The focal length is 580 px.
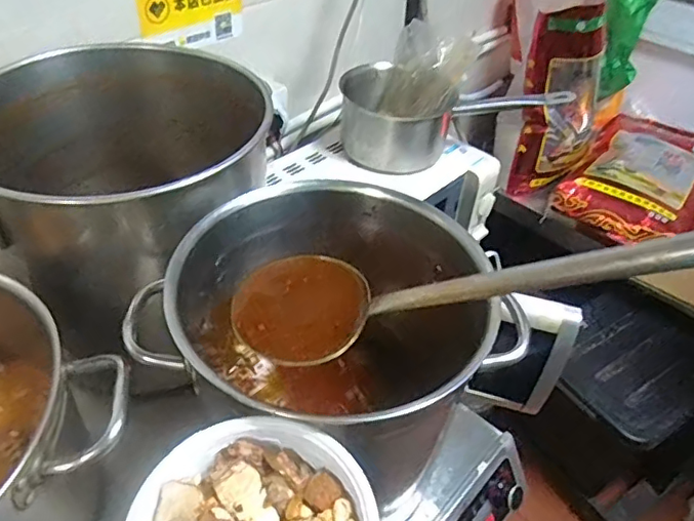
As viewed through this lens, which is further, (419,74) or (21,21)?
(419,74)

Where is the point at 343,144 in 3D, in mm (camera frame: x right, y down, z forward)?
(-6, -212, 1059)

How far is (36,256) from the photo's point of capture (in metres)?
0.648

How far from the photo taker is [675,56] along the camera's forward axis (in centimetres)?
183.3

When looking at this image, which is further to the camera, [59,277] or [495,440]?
[495,440]

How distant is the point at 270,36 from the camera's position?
1.135 meters

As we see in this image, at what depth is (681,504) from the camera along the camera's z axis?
1.615 m

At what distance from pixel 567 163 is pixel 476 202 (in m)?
0.720

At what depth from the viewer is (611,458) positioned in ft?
5.457

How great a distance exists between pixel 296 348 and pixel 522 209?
4.727ft

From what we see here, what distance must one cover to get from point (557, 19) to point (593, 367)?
3.106ft

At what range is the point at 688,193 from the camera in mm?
1717

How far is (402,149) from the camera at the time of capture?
1027mm

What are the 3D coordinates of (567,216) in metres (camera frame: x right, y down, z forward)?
(0.628, -0.124, 1.654)

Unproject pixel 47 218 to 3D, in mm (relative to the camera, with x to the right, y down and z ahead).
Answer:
(-320, -44, 622)

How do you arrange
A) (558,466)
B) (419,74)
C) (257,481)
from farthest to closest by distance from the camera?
(558,466)
(419,74)
(257,481)

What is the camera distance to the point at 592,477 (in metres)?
1.667

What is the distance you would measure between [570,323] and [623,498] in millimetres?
1118

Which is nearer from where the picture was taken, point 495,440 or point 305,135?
point 495,440

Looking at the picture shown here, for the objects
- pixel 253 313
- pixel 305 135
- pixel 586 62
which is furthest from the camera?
pixel 586 62

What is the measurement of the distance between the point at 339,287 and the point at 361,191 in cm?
18.0

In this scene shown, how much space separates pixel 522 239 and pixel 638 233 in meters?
0.362

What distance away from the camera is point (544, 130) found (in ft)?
5.427
